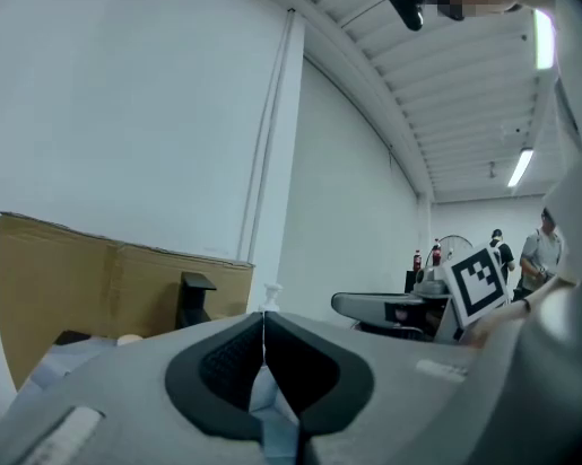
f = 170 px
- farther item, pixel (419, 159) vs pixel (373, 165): pixel (419, 159)
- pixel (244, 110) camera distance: 0.46 m
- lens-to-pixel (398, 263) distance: 2.10 m
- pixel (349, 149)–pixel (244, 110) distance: 1.07 m
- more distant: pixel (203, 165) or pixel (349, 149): pixel (349, 149)
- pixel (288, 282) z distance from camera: 0.82 m
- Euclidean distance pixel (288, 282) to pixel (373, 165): 1.48 m
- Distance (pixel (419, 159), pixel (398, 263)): 1.86 m
